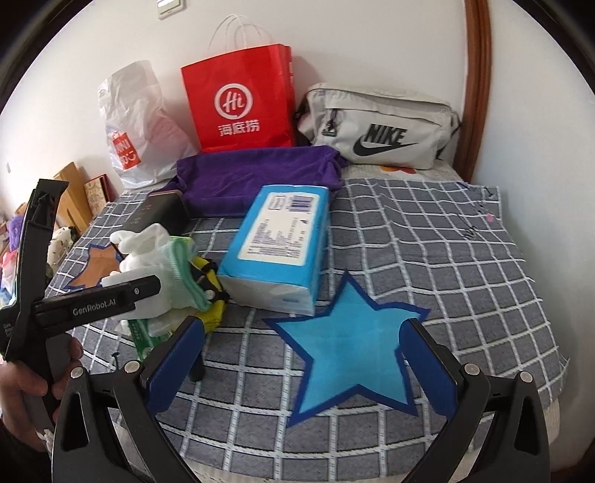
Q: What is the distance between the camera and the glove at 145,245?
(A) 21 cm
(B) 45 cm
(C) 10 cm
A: (A) 21 cm
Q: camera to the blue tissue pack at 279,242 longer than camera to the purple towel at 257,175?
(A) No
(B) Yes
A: (A) No
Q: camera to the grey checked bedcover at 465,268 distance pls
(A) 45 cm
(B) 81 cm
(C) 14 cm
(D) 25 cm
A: (D) 25 cm
